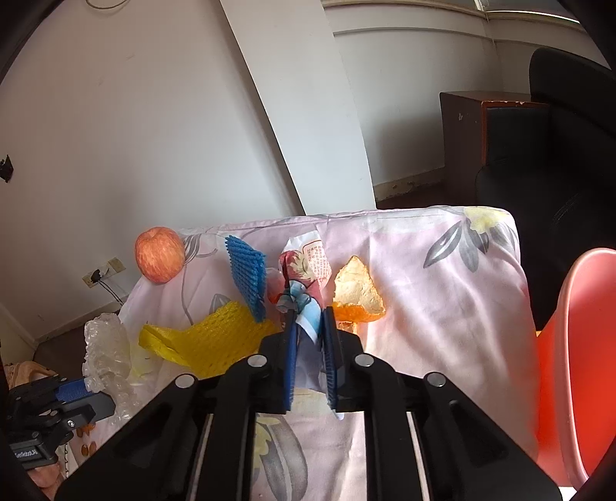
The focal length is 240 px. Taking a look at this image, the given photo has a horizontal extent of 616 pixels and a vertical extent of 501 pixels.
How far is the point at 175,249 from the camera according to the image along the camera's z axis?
0.970 feet

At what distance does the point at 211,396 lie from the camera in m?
0.065

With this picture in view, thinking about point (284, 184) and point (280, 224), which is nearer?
point (280, 224)

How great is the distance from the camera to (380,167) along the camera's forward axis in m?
1.029

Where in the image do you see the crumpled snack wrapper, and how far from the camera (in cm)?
(303, 269), 14.3 cm

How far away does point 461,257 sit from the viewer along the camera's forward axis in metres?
0.186

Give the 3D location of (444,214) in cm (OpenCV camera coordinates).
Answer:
(13.6, -4.0, 20.8)

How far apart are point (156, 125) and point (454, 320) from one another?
97.9 centimetres

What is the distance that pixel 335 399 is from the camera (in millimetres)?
66

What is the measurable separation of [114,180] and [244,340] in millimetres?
1019

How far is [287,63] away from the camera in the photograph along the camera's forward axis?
0.517m

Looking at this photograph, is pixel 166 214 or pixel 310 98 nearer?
pixel 310 98

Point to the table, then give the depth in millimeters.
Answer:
[443, 277], 180 millimeters

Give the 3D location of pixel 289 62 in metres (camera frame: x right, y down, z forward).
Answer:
(-0.054, -0.549, 0.516)

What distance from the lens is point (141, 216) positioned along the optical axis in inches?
33.76

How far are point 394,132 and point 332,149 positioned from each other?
1.385 feet

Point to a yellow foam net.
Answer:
[207,338]

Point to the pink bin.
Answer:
(577, 346)

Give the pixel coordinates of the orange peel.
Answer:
(358, 293)

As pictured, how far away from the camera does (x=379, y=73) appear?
734 millimetres

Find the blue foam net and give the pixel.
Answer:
[246,277]

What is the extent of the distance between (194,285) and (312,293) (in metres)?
0.216

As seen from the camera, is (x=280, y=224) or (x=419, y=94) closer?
(x=280, y=224)
